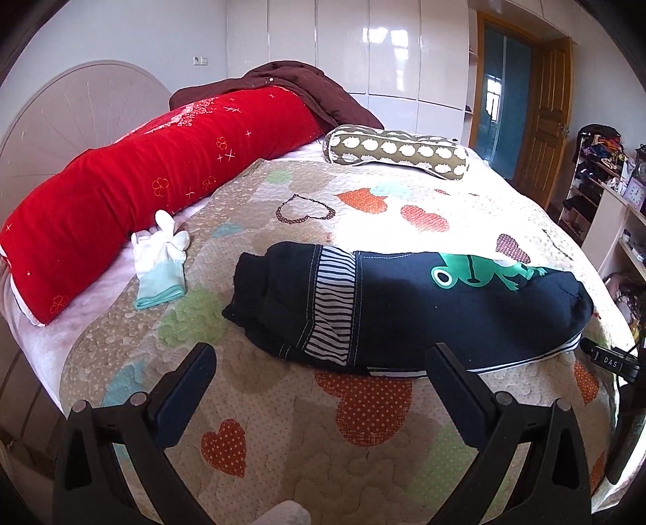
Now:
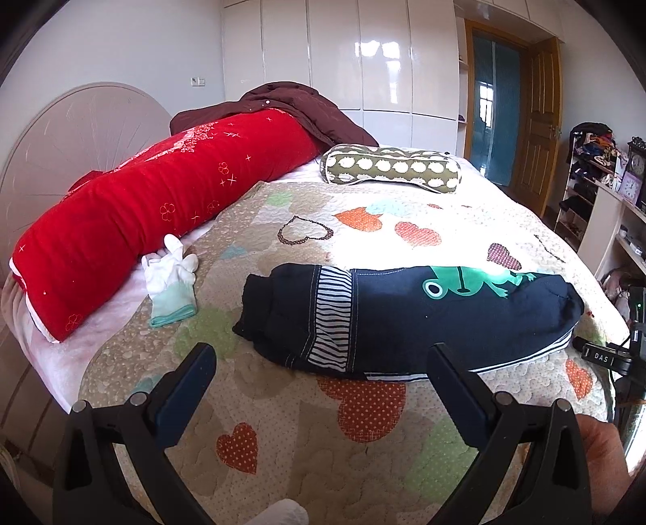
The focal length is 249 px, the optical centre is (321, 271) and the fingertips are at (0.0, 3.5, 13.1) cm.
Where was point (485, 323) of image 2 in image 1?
[496, 318]
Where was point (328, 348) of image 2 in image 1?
[328, 338]
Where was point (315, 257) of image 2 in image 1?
[315, 238]
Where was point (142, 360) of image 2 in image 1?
[125, 345]
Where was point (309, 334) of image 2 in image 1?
[307, 321]
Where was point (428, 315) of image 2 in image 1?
[437, 305]
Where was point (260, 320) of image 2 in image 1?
[253, 304]
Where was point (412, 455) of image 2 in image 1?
[417, 461]
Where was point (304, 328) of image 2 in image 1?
[302, 314]
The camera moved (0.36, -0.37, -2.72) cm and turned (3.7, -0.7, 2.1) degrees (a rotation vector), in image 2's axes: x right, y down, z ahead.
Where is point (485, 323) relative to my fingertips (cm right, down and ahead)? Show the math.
In image 1: (496, 318)
Lens distortion: too large to triangulate
Depth ~ 24.1 cm
Right of the camera ~ 19.4 cm
Down from the camera ~ 6.1 cm
From the fingertips = (right, down, depth) - fingertips = (19.4, 6.1, 24.1) - (0.0, 3.5, 13.1) = (19.4, 2.6, 11.0) cm
Between the fingers? no
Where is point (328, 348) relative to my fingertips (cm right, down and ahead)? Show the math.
In image 1: (328, 338)
Lens distortion: small
With the camera's turn undone = (328, 338) rotated by (-3.7, 0.7, -2.1) degrees = (334, 355)
Disparity in y = 355 - 348 = 7 px, too small to triangulate
Depth ~ 23.0 cm
Right of the camera ~ 0.7 cm
Down from the camera ~ 7.4 cm
From the fingertips = (right, down, depth) - fingertips = (0.7, 7.4, 23.0) - (0.0, 3.5, 13.1) = (0.7, 3.9, 9.9) cm
Between the fingers? no
